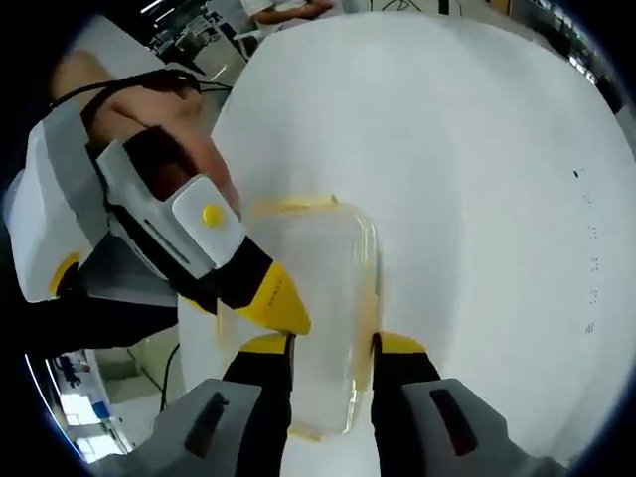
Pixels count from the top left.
The distance between the lens and the point at x=481, y=217 is 6.4 in.
From the viewpoint of this photo, the point at x=146, y=273 is 9.6 in away.
In this image, the depth of the point at x=413, y=224 is roughly 7.2 in.
From the viewpoint of this photo, the point at x=276, y=310 is 3.8 in away.
The camera sees the point at x=390, y=240 at a depth of 7.3 in.
The actual distance between the point at x=146, y=273 and the point at x=481, y=217 is close to 17.8 in.
The point at x=413, y=224 and the point at x=276, y=310 are 5.7 in apart.
